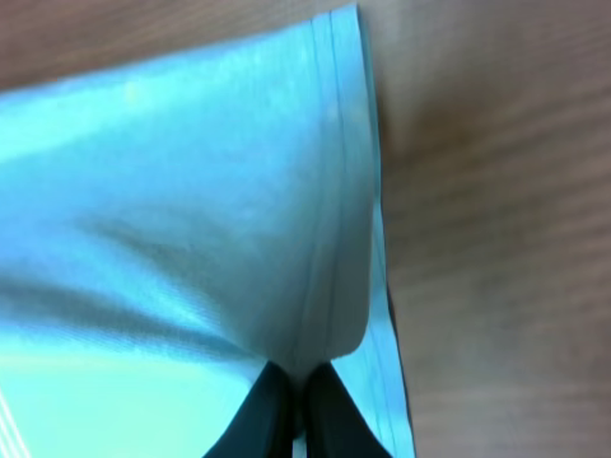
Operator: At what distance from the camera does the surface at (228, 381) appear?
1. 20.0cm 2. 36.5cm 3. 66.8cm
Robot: 1.
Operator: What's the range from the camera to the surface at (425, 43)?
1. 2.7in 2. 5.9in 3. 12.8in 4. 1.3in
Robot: 2.
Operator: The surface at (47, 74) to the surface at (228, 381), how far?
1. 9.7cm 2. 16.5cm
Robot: 2.
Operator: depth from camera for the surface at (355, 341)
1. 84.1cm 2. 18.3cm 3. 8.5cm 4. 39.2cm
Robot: 2.
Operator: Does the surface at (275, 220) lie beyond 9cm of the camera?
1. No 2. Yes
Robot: 2.
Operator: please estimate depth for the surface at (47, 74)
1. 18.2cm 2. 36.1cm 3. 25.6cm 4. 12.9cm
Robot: 1.
